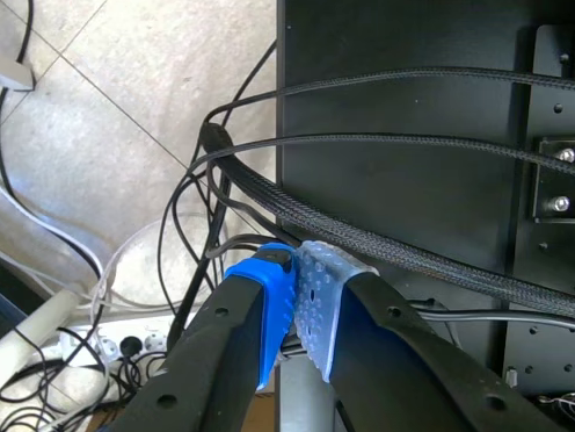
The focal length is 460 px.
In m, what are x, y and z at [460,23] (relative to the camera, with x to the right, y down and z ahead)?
(0.107, -0.119, 0.296)

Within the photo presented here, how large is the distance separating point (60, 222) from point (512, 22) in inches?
27.80

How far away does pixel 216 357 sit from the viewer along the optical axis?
70 millimetres

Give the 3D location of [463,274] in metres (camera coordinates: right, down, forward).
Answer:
(0.105, 0.036, 0.279)

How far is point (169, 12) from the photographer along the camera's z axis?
73.7 cm

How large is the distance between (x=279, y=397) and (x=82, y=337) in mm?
548

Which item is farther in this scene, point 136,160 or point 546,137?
point 136,160

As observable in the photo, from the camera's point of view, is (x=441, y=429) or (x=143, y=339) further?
(x=143, y=339)

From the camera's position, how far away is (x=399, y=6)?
289mm

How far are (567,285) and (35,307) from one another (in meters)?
0.716

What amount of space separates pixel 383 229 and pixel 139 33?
1.980ft

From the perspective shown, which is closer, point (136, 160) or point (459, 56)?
point (459, 56)

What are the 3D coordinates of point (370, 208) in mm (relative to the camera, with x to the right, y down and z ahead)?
(54, -4, 304)

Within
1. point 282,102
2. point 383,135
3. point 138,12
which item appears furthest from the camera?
point 138,12

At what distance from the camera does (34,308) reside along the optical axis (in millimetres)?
696

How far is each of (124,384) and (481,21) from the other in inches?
29.40

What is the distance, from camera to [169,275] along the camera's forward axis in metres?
0.776

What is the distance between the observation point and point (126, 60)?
0.736m

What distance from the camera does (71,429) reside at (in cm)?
74.9

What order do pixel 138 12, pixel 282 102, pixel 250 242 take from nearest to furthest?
pixel 282 102
pixel 250 242
pixel 138 12

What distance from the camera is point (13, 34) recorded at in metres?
0.706

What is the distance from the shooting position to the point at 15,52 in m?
0.710

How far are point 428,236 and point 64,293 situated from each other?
0.614 metres
